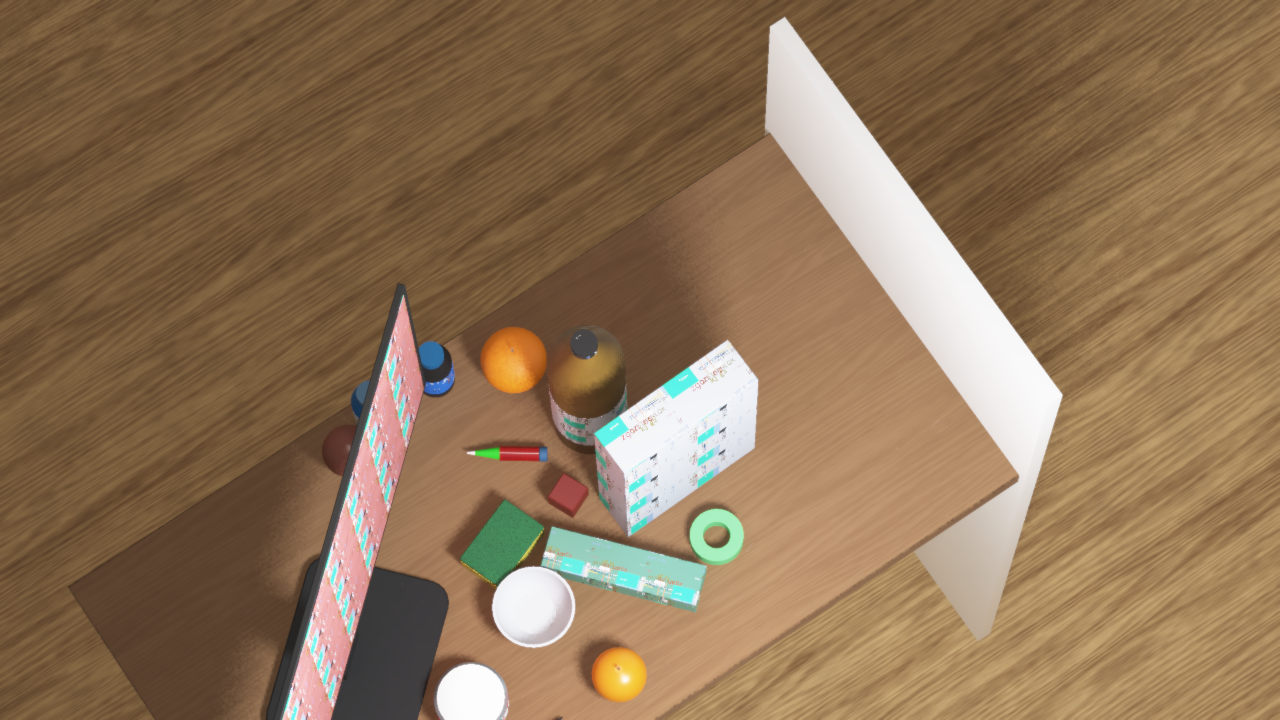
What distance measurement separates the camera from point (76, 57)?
6.101 metres

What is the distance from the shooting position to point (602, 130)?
606.2cm

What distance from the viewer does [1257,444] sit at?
5923 mm

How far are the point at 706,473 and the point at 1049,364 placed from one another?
108.1cm

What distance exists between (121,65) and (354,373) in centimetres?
56.5

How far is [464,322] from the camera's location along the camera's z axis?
5.985m

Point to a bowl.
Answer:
(533, 607)

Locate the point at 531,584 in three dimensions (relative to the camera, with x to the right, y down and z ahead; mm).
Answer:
(-125, 259, 4996)

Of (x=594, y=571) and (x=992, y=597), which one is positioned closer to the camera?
(x=594, y=571)

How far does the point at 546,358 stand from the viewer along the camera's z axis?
504.1 cm

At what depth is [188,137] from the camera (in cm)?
606.6

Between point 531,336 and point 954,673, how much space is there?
1.077 meters

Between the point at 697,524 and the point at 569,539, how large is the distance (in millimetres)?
150

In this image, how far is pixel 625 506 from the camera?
4.889 meters

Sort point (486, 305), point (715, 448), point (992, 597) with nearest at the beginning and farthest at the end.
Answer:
point (715, 448), point (992, 597), point (486, 305)

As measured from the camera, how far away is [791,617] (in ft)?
16.382

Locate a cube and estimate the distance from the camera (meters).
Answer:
[568,495], 5.002 meters

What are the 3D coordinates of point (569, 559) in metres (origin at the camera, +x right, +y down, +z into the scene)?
(-0.081, 0.230, 4.977)

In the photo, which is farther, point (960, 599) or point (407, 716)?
point (960, 599)
